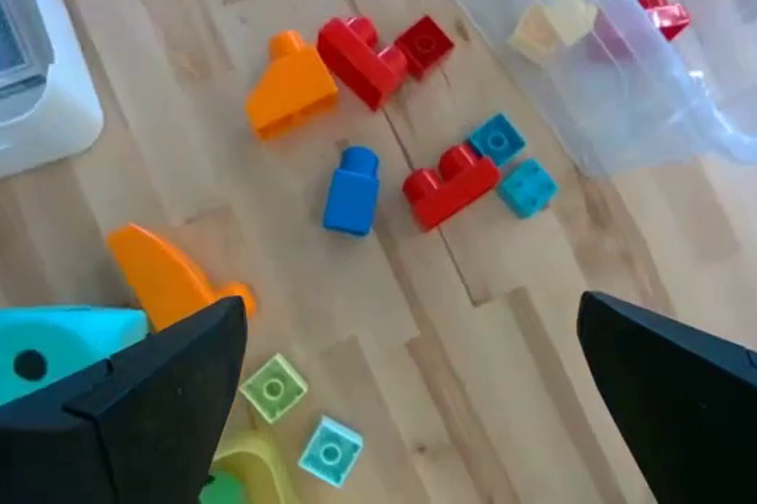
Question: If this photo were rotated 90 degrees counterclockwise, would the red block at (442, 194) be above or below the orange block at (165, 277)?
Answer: Above.

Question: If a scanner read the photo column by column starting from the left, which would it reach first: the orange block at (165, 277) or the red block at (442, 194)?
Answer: The orange block.

